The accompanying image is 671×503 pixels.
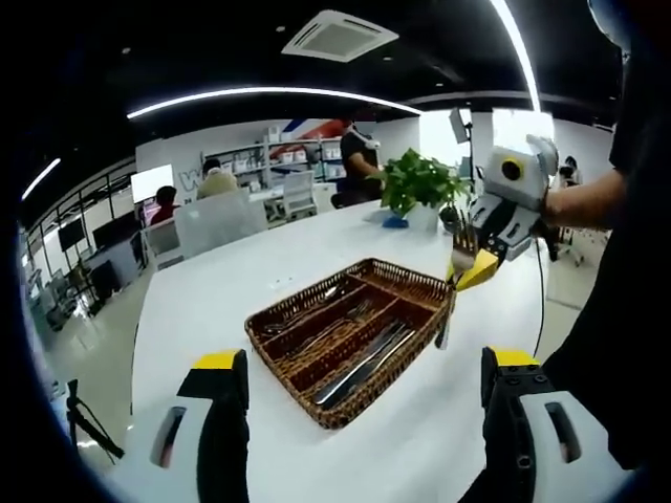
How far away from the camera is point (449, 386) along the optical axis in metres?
0.266

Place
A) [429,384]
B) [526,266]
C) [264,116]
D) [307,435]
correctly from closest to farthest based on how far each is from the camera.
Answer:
[307,435], [429,384], [526,266], [264,116]

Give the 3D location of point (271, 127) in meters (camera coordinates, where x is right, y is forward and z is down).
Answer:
(-1.950, 4.081, -2.931)

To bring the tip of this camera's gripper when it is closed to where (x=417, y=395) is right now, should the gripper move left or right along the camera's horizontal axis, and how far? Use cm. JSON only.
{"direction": "right", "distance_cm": 8.7}

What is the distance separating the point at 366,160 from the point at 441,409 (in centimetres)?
161.6

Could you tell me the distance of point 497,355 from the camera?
0.080 metres

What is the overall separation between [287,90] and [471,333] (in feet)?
14.637

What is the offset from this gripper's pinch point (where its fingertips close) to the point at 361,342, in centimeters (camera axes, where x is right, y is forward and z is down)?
(0.8, 22.8, 9.0)

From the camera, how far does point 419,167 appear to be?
0.746 meters

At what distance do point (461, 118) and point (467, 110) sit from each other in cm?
349.4

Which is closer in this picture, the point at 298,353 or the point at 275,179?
the point at 298,353

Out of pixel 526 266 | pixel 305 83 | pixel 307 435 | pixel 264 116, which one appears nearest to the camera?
pixel 307 435

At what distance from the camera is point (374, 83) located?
353.2cm

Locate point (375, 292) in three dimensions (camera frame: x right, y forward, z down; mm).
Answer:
(37, 449, 72)

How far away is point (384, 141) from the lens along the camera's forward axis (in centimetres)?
573.6

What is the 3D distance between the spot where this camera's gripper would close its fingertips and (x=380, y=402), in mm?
205

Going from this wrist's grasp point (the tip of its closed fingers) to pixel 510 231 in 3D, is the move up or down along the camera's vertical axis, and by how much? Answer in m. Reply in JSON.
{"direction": "up", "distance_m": 0.078}

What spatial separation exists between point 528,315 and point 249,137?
5.434 meters

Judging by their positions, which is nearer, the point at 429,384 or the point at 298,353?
the point at 429,384

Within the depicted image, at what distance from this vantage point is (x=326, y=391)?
27.8cm

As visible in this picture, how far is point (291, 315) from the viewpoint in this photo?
0.435 m

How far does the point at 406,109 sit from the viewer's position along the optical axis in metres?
4.475

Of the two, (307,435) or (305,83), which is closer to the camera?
(307,435)

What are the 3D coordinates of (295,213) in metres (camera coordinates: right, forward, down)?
(-0.812, 2.760, -0.578)

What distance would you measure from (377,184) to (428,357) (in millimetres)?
1474

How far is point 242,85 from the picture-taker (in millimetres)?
2527

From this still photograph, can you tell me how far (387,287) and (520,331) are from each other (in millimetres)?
323
